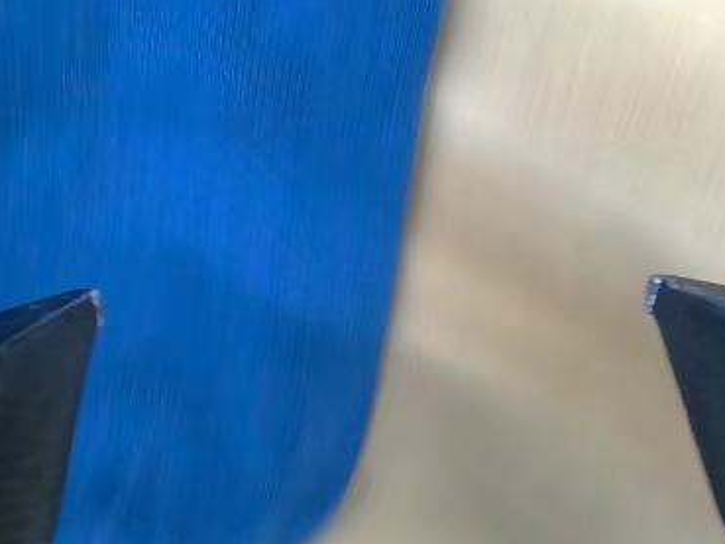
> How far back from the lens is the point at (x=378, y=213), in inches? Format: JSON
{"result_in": 6.1}
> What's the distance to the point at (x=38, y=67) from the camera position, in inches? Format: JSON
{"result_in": 5.8}
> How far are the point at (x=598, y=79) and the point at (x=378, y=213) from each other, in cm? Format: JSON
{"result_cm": 5.2}
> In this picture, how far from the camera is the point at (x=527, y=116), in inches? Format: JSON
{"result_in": 6.1}
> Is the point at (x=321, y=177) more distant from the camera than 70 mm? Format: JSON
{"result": true}
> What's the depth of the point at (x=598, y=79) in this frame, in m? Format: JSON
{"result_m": 0.155}
